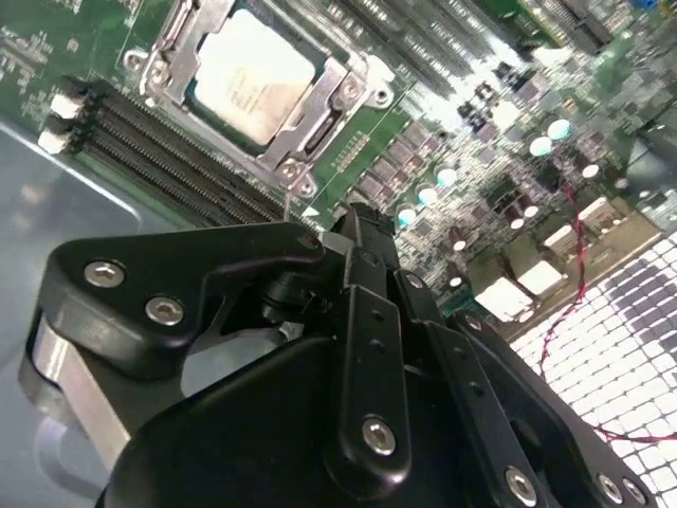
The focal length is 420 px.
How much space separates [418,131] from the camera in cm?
18.1

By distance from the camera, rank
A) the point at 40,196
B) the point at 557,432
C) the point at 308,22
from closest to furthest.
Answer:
the point at 557,432 < the point at 308,22 < the point at 40,196

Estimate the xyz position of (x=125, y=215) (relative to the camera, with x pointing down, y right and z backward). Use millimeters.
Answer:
(-18, -106, -210)

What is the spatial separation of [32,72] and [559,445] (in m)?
0.24

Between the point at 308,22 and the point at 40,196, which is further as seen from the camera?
the point at 40,196

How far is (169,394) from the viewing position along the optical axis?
0.07m

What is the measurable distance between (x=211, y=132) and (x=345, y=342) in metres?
0.15

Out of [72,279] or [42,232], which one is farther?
[42,232]

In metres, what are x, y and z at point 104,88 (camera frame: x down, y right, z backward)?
(-0.073, -0.104, -0.186)

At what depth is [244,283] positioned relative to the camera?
3.77 inches

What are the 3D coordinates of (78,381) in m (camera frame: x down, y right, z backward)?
(0.021, -0.042, -0.068)

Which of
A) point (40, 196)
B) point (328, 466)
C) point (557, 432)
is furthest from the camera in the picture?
point (40, 196)

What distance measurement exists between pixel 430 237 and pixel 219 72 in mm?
125

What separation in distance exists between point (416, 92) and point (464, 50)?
25 millimetres

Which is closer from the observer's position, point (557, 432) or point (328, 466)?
point (328, 466)

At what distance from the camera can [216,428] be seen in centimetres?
5.9

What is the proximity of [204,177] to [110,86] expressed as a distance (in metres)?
0.06

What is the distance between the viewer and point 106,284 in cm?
6.9

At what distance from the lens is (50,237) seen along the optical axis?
0.588 ft

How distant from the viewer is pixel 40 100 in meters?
0.20

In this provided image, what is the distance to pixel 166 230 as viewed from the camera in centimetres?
22.1

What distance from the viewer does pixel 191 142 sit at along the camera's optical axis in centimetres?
19.9

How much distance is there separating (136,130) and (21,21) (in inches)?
2.40
